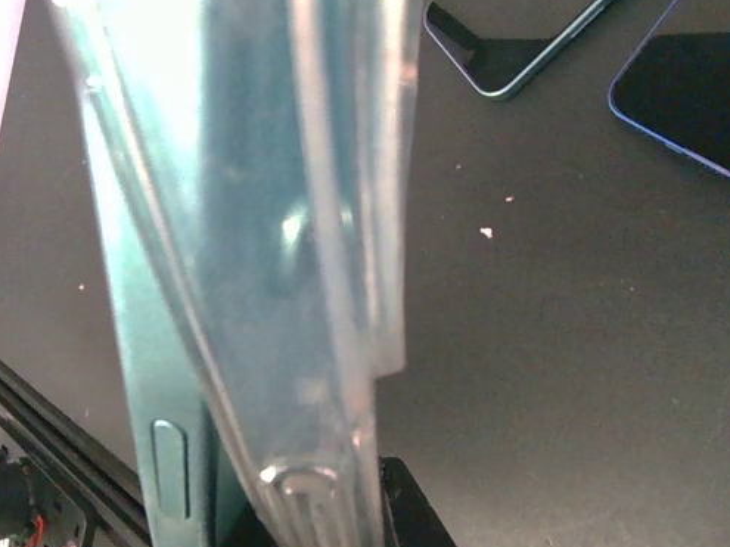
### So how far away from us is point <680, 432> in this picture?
About 222 mm.

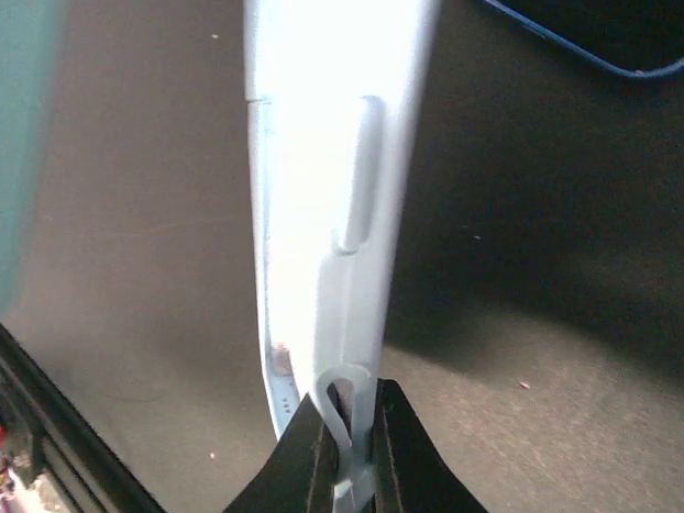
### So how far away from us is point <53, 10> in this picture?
About 280 mm.

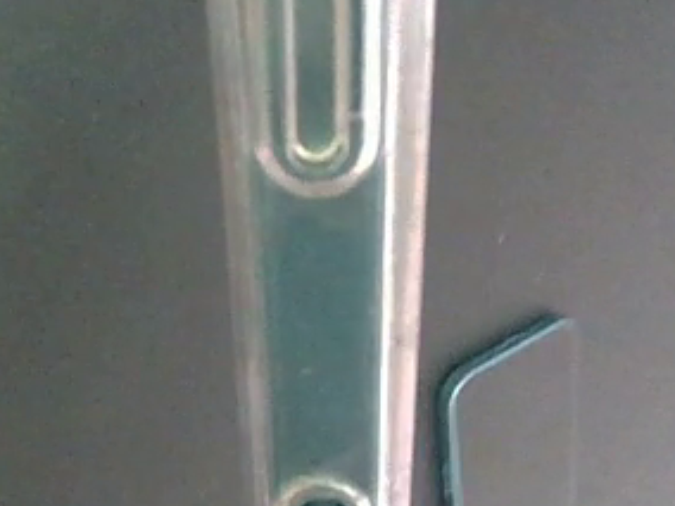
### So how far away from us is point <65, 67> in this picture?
About 235 mm.

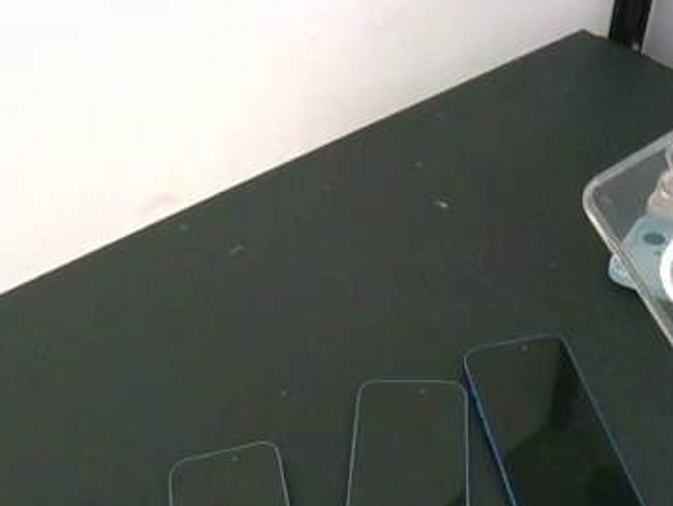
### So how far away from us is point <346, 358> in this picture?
About 516 mm.

